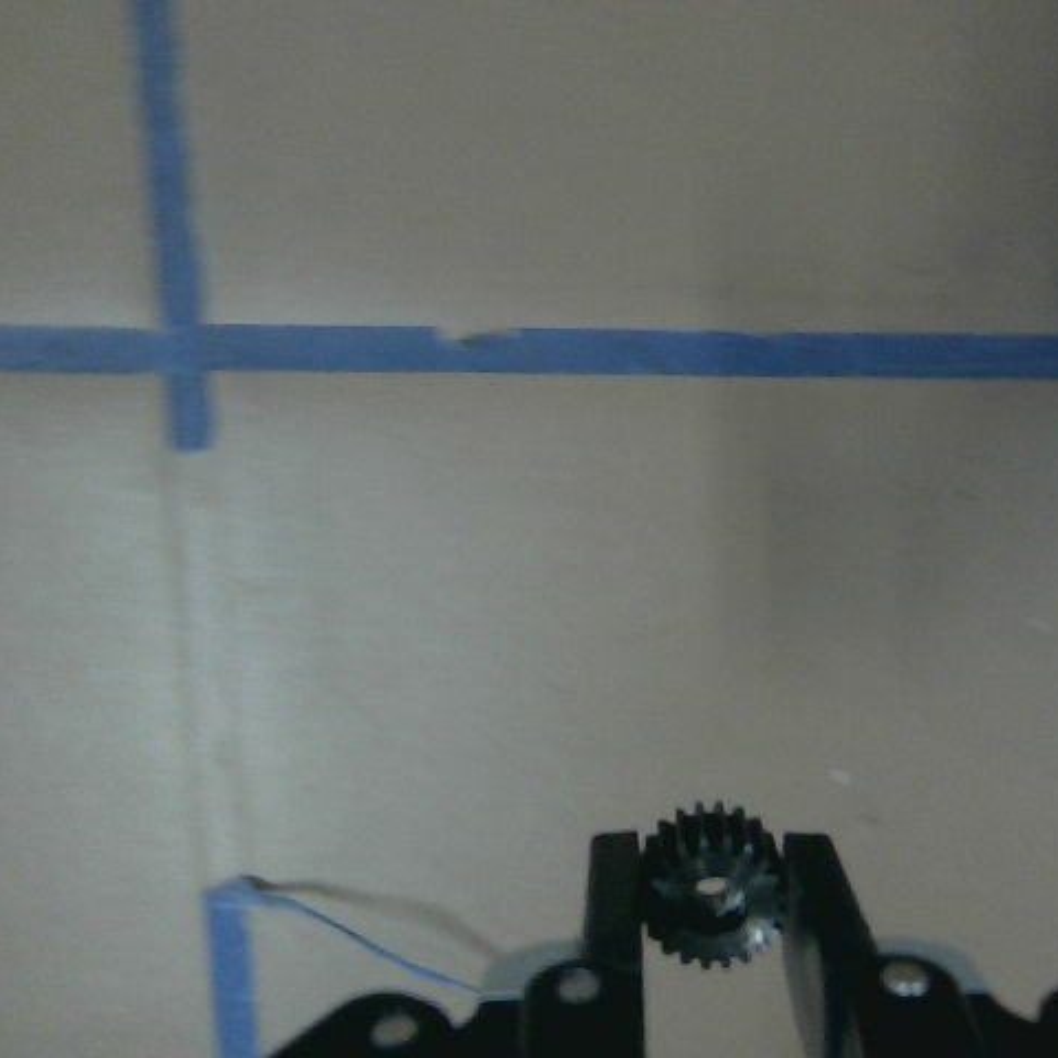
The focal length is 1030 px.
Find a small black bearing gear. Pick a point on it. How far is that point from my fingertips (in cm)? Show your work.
Where the fingertips would meet: pixel (710, 898), depth ≈ 16.0 cm
Small black bearing gear: pixel (710, 887), depth ≈ 13.9 cm
Forward = object depth - fingertip depth = 13.9 - 16.0 = -2.1 cm
Right of the fingertips ≈ -0.1 cm
Down from the fingertips ≈ -0.9 cm
Total distance = √(forward² + right² + down²) = √((-2.1)² + (-0.1)² + (-0.9)²) = 2.3 cm
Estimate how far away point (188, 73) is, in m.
0.205
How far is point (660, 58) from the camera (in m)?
0.208
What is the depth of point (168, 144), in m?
0.207
